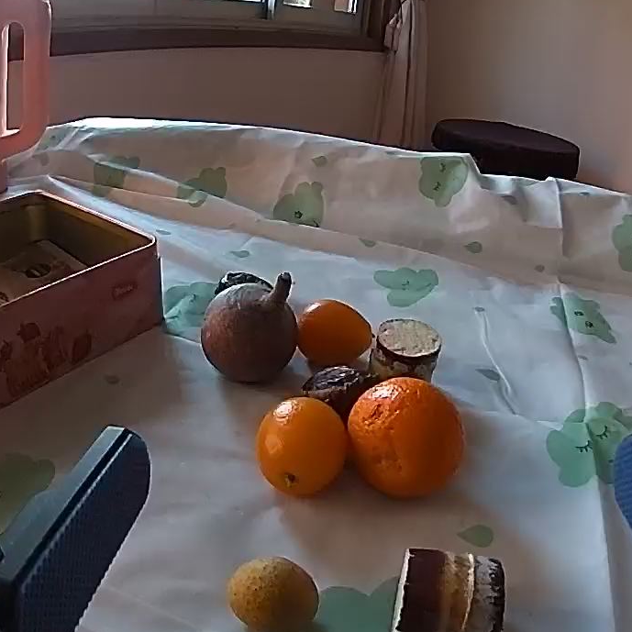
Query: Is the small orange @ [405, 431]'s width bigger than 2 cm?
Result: Yes
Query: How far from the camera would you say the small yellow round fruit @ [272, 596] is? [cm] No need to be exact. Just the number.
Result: 14
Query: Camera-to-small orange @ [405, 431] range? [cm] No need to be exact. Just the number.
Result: 20
